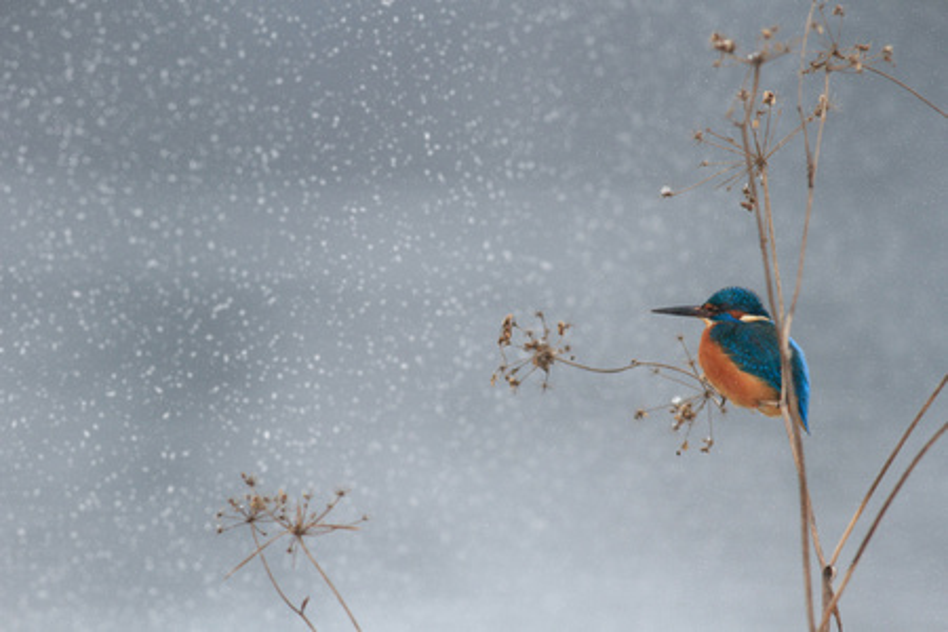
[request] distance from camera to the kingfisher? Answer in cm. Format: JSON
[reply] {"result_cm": 97.2}
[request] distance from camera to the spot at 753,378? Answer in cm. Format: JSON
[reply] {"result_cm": 95.5}
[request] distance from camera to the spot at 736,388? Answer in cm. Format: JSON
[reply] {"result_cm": 95.1}
